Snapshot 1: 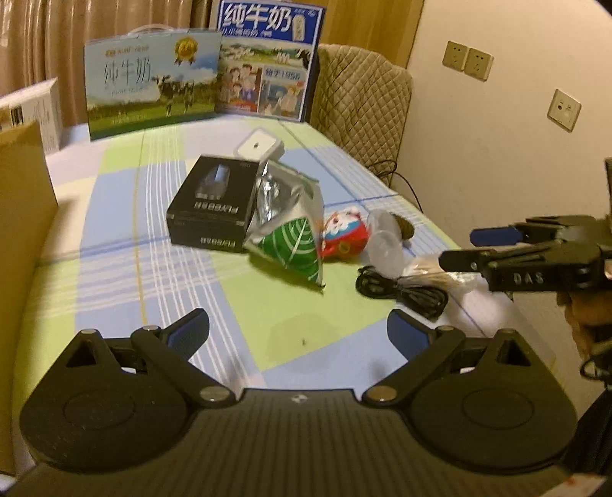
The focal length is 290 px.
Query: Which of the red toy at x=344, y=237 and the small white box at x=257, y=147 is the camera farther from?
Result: The small white box, by depth.
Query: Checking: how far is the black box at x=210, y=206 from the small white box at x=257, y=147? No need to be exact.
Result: It's about 168 mm.
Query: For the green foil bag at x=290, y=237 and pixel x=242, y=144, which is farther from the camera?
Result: Probably pixel x=242, y=144.
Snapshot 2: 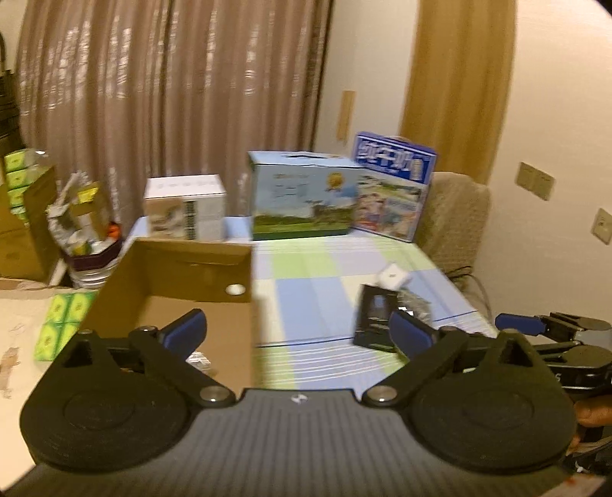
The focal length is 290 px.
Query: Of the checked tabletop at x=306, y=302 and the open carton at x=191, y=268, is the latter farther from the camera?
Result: no
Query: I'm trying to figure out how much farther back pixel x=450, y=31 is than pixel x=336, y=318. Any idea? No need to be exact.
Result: Roughly 117 mm.
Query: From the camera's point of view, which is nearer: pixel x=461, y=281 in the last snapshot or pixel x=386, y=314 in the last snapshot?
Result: That would be pixel x=386, y=314 in the last snapshot.
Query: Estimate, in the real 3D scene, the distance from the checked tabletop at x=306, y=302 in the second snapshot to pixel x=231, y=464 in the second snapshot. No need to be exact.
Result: That's roughly 517 mm.
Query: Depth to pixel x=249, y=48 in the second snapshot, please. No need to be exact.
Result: Depth: 1234 mm.
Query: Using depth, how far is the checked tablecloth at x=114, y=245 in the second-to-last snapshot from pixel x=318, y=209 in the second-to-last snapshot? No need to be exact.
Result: Approximately 234 mm.
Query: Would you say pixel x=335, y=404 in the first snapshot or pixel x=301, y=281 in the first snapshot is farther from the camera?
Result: Pixel x=301, y=281 in the first snapshot, it's more distant.
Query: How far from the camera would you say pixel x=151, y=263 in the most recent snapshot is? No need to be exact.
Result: I'd estimate 452 mm.
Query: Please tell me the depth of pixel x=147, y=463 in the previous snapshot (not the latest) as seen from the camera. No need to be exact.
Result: 34 mm or so.
